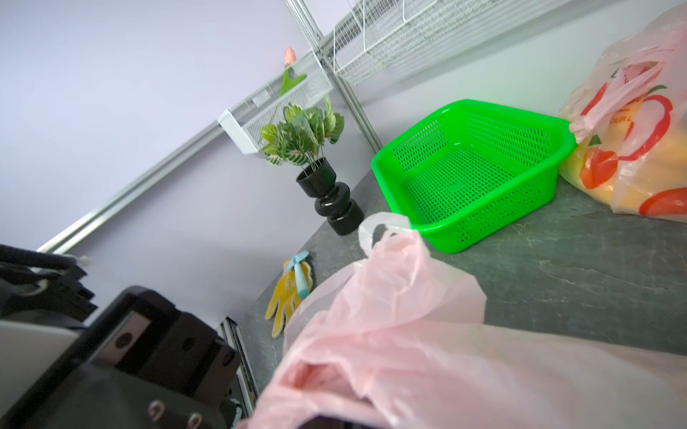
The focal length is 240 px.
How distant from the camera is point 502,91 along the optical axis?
520 mm

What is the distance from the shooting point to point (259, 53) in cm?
66.9

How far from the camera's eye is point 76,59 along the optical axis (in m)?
0.482

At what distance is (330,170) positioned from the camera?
58.0 cm

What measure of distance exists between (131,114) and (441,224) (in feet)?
2.211

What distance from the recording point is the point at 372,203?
2.206 feet

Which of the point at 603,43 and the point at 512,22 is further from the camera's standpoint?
the point at 512,22

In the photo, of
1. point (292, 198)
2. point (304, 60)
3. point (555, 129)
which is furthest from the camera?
point (292, 198)

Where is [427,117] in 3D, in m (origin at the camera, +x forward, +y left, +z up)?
(0.617, -0.210, 0.217)

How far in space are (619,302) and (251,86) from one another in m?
0.793

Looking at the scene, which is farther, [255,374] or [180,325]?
[255,374]

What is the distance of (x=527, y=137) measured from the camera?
0.393 metres

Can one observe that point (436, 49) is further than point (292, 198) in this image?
No

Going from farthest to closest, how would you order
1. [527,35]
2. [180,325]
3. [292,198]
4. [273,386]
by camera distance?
1. [292,198]
2. [527,35]
3. [180,325]
4. [273,386]

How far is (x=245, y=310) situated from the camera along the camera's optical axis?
0.686m

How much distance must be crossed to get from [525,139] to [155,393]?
0.512 m

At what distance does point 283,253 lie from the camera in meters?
0.731

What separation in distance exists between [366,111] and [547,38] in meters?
0.514

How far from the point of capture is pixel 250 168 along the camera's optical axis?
669 millimetres

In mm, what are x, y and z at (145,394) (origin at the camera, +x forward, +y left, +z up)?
(80, 66, -58)

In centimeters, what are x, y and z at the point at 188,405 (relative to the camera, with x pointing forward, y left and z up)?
(9.0, 5.9, -6.9)

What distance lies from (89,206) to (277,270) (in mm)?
435

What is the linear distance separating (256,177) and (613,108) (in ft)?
2.251
